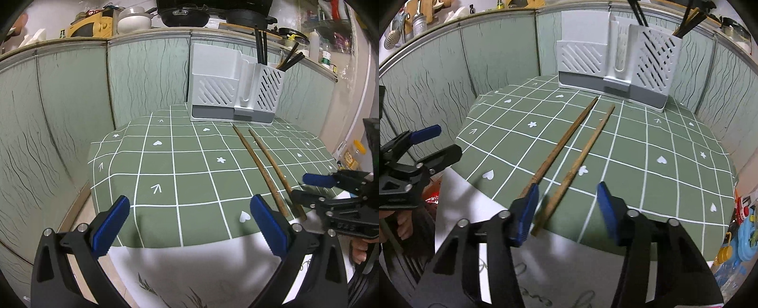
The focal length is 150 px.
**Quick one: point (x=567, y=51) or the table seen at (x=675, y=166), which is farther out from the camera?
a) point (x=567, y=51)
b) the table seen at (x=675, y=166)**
a)

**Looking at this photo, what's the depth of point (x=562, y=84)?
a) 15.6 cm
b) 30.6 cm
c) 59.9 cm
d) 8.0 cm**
b)

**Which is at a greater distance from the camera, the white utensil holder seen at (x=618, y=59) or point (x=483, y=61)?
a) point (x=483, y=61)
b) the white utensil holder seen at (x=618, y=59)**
a)

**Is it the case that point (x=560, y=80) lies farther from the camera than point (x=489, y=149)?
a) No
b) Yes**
b)

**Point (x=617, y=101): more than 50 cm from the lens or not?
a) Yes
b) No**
b)

